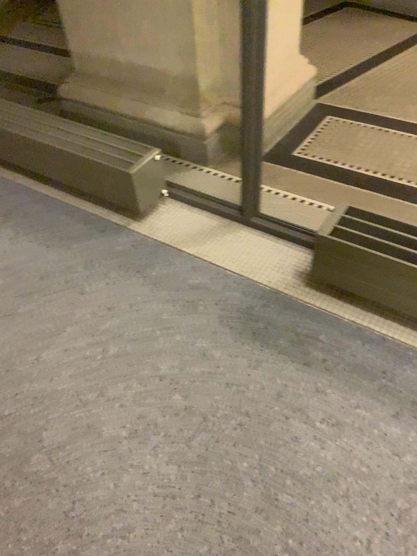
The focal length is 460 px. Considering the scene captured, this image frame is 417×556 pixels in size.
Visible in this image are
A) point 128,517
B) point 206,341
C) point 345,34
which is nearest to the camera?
point 128,517

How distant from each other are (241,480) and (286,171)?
5.08 ft

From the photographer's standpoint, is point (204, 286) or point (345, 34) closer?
point (204, 286)

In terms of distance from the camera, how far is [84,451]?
1.35 metres

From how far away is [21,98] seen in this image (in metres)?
3.08

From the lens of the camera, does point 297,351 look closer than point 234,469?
No

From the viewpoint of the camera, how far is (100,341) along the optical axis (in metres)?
1.63

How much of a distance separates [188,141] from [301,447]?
5.34ft

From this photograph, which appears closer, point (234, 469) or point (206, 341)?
point (234, 469)

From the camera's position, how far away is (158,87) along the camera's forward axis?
7.61ft

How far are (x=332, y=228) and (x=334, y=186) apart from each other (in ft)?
2.28

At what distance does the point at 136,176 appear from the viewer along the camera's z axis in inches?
74.7

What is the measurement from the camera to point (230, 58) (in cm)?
212

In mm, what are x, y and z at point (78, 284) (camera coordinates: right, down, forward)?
(-515, 49, 1828)

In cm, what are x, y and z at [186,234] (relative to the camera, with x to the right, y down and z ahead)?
(-9, -16, 200)

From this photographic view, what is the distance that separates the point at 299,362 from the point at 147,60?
163 centimetres

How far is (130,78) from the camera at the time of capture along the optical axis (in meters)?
2.39

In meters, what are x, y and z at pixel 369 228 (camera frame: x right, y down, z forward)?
(0.55, -0.15, 1.55)

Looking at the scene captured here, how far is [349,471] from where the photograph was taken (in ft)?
4.15

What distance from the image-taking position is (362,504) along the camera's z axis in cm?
121

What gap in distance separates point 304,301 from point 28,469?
1.05 m

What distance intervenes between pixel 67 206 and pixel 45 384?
971mm

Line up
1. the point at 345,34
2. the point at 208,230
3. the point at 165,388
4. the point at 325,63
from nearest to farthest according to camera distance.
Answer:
the point at 165,388 → the point at 208,230 → the point at 325,63 → the point at 345,34
